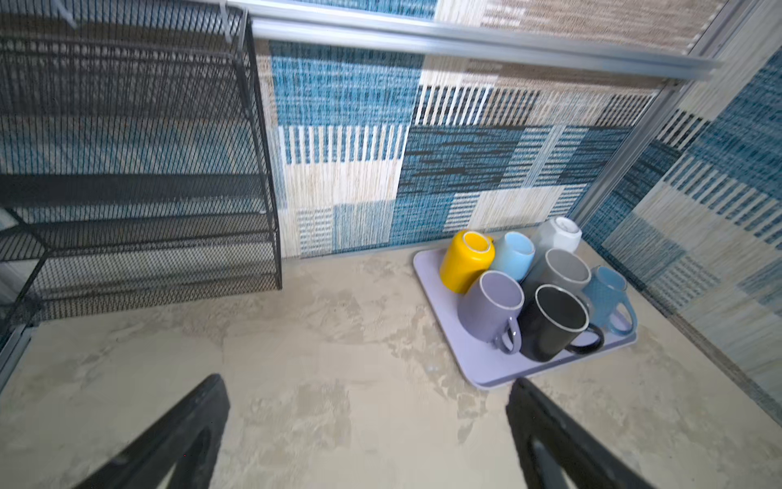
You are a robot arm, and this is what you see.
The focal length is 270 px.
Input: With the picture turned half a revolution, where would the gripper lie relative to the yellow mug at x=468, y=258, left or right?
Output: Right.
Input: Swiping the lavender mug at x=490, y=304 away from the gripper: right or left, from the camera's view?
Output: Right.
